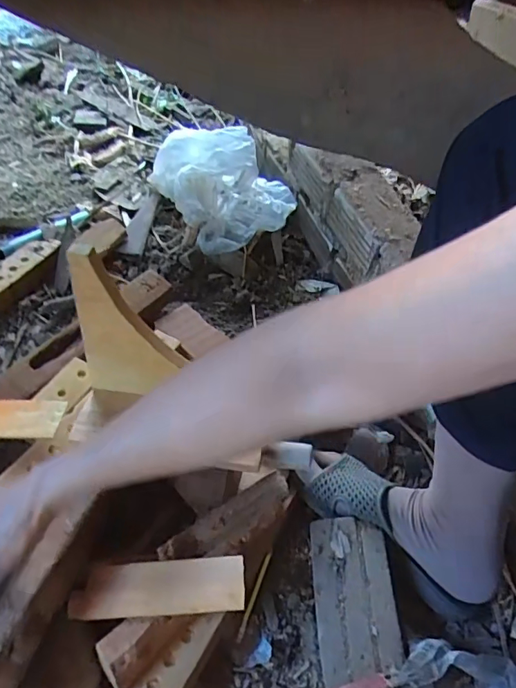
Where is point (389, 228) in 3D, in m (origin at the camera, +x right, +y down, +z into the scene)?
(0.191, -0.169, 0.713)

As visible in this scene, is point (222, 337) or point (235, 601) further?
point (222, 337)

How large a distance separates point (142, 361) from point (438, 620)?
407 millimetres

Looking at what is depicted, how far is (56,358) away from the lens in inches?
24.03

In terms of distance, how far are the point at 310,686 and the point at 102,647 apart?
19.1cm

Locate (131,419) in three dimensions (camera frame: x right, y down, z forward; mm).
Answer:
(-81, 48, 314)

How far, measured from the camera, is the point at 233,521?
0.508 metres

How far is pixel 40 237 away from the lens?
2.529 ft

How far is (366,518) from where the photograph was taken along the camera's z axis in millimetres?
511

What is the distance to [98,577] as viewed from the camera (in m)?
0.462

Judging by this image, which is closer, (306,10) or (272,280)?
(306,10)

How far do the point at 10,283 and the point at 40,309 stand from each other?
54 millimetres

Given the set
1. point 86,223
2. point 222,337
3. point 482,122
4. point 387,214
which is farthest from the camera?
point 86,223

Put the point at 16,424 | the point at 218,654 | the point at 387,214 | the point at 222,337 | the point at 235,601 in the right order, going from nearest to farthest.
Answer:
the point at 235,601 → the point at 218,654 → the point at 16,424 → the point at 222,337 → the point at 387,214

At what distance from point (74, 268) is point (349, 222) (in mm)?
445

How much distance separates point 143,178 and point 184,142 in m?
0.123

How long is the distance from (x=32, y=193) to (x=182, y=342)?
45.3 centimetres

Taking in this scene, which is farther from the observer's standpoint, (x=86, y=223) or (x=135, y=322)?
(x=86, y=223)

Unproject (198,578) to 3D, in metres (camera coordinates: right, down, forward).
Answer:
(-0.055, 0.214, 0.447)

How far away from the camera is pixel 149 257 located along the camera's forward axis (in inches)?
31.38

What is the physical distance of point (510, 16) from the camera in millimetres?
859

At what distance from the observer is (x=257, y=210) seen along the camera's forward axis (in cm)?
84.9

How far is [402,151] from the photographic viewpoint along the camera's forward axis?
45.8cm
